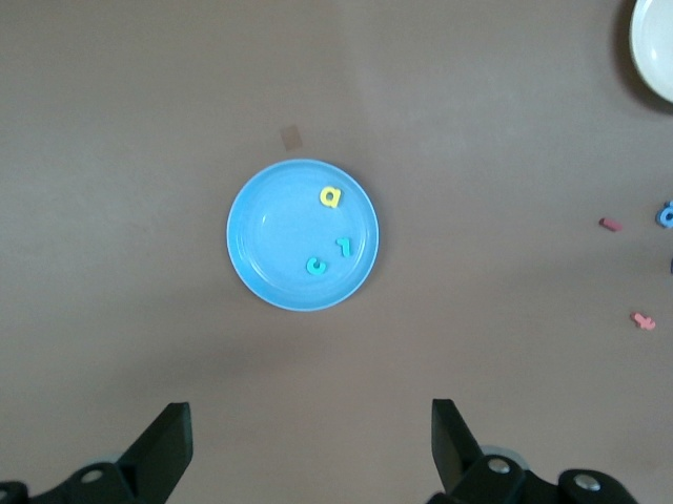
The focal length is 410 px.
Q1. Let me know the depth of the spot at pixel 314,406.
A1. 58.9 centimetres

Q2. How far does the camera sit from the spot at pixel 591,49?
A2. 51.8 centimetres

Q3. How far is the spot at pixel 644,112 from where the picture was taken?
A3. 53.1 centimetres

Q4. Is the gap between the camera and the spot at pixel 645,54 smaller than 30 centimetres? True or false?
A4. false

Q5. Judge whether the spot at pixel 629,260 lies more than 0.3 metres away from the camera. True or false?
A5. true

